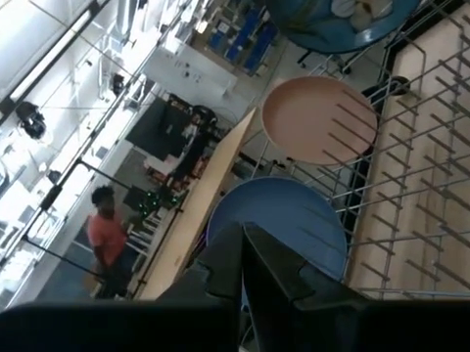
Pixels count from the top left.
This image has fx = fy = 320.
To get to the pale pink plate at (319, 117), does the blue plate at (273, 201) need to travel up or down in the frame?
Answer: up
Looking at this image, is the pale pink plate at (319, 117) too wide for a gripper whose fingers open to 90 mm? Yes or no?
Answer: yes
